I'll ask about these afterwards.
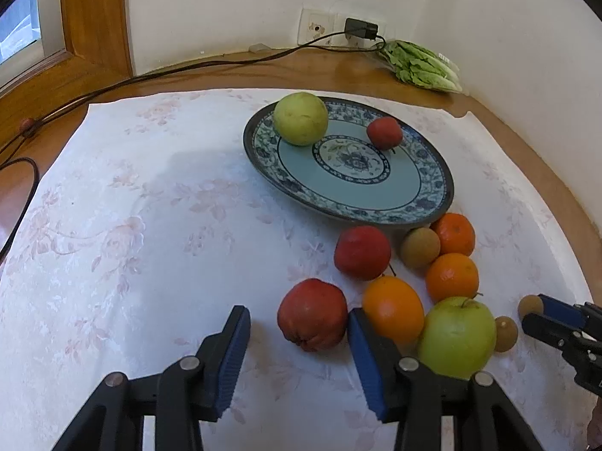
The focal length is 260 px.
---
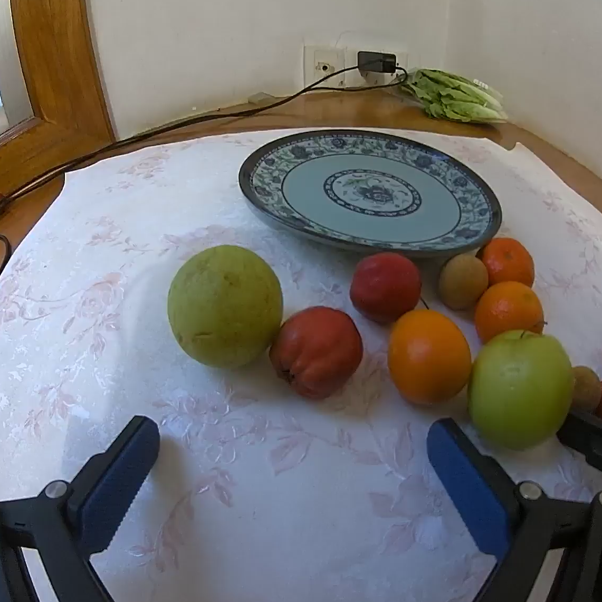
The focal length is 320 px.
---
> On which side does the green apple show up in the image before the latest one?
right
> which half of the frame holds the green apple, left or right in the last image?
right
